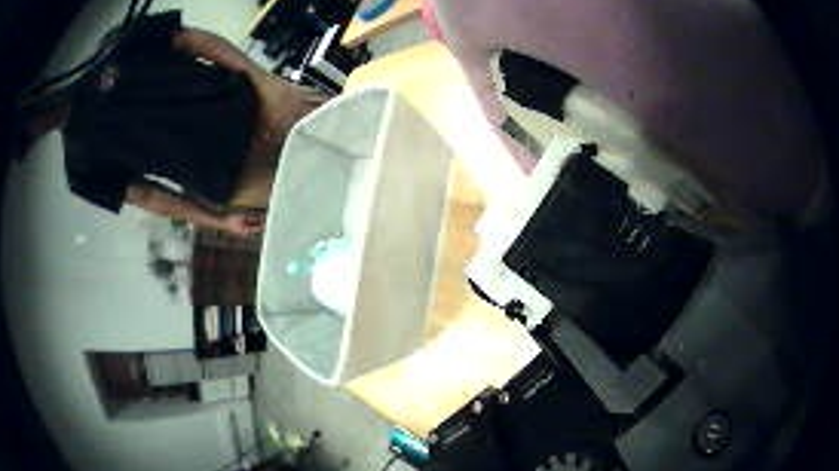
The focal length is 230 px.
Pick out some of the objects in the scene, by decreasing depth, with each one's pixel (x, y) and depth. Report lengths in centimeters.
1. white object: [234, 386], 224.2 cm
2. translucent plastic bin: [365, 166], 43.6 cm

